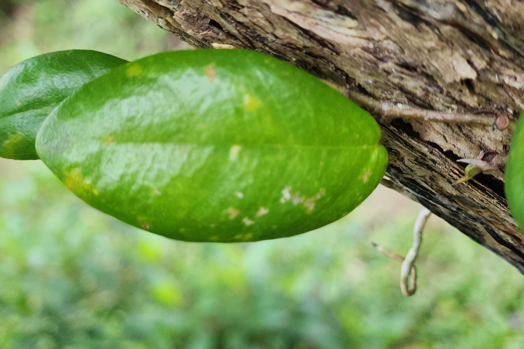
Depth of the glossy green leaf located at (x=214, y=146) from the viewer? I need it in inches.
5.1
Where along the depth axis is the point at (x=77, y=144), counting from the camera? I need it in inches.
5.3
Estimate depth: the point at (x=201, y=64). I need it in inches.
5.3
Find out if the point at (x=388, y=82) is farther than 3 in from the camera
yes
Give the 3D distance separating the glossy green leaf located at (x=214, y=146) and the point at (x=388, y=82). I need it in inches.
1.7
